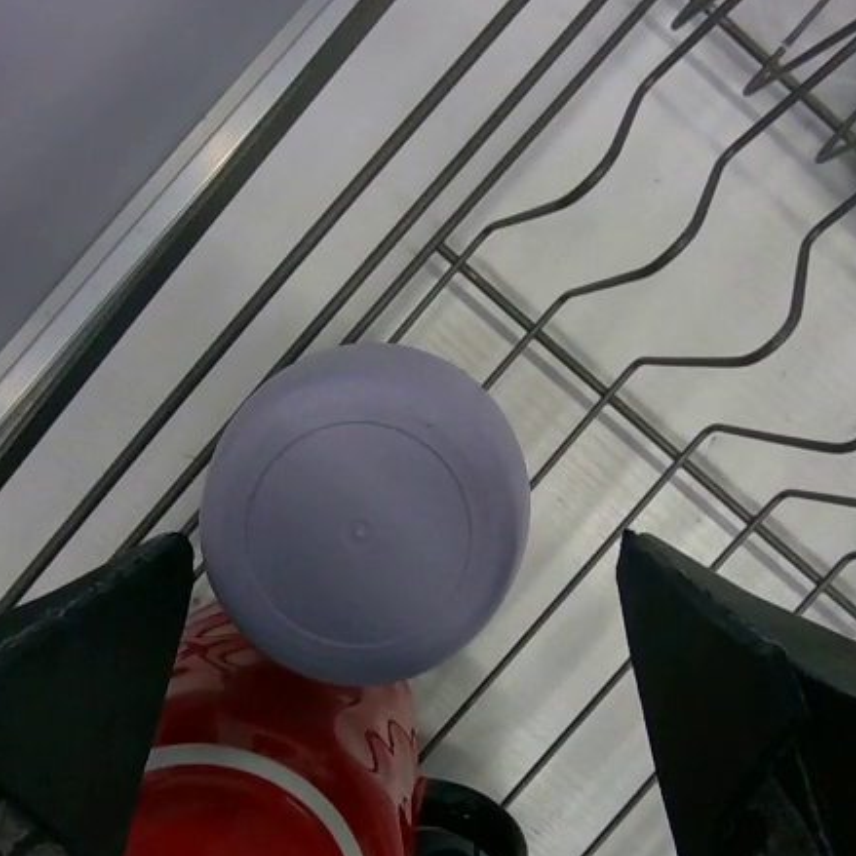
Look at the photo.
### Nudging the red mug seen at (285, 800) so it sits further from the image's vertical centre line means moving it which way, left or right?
left

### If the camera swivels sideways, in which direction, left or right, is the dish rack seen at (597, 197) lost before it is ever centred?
left

